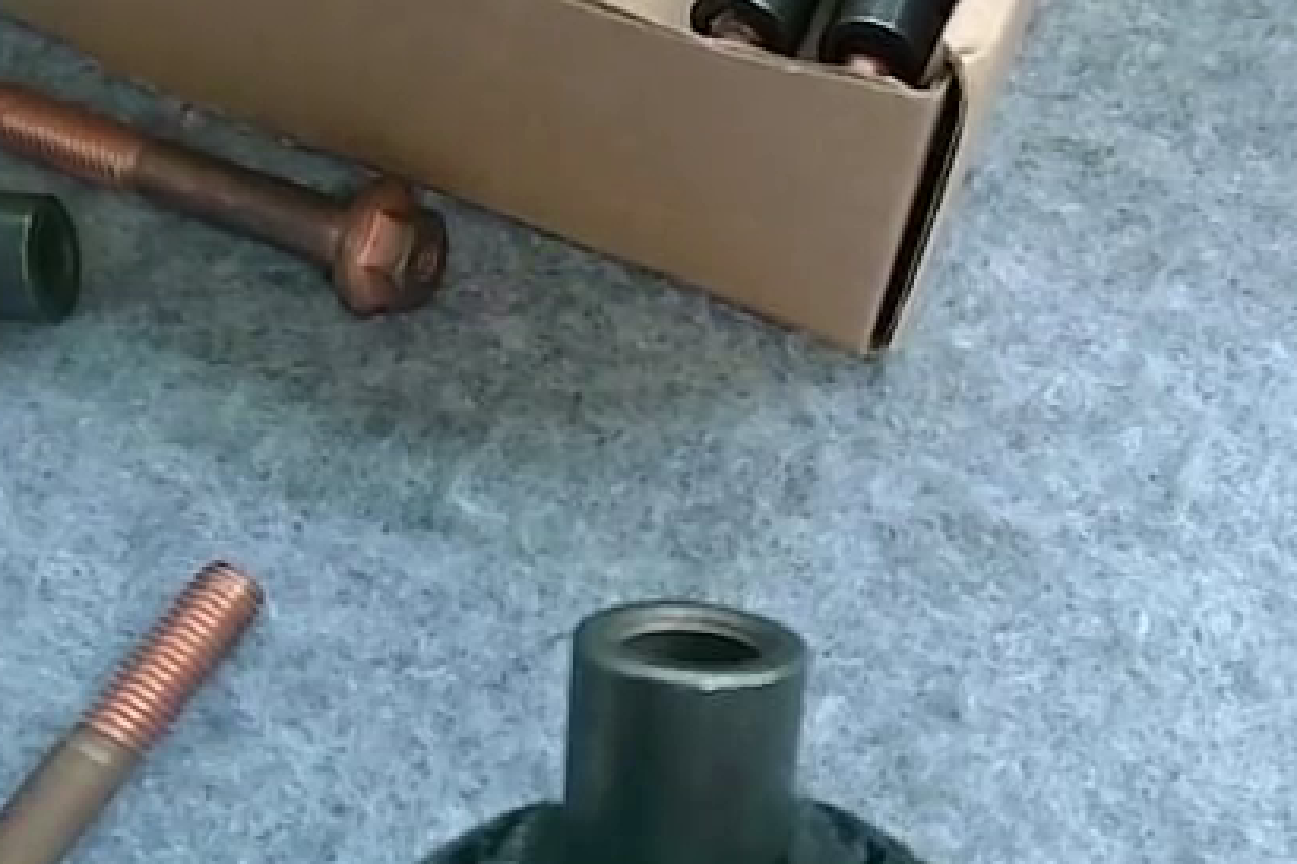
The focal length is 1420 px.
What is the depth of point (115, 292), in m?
0.221
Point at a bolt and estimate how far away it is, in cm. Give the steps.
Location: (381, 242)
Edge pixels: (64, 102), (440, 276)
Size in pixels = sqrt((440 - 64)^2 + (276 - 102)^2) = 414 px
Physical size ≈ 6.3 cm
Distance from the camera = focal length * physical size / size in pixels = 1420 * 6.3 / 414 = 21.6 cm
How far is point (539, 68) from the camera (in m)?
0.182
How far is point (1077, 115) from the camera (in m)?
0.247
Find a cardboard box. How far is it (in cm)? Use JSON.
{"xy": [444, 4], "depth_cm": 17.7}
